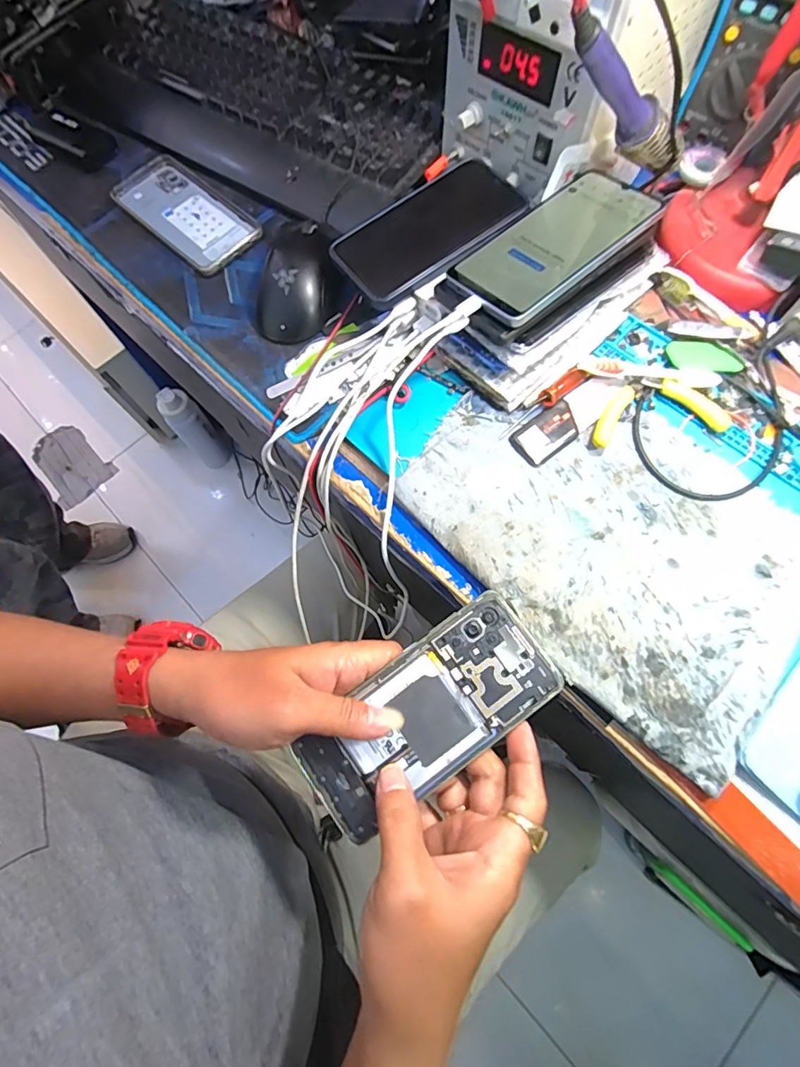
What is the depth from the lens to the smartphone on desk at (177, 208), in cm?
49.0
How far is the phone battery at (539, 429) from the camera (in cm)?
37.8
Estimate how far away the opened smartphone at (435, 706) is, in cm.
29.3
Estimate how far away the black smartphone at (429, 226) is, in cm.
40.2
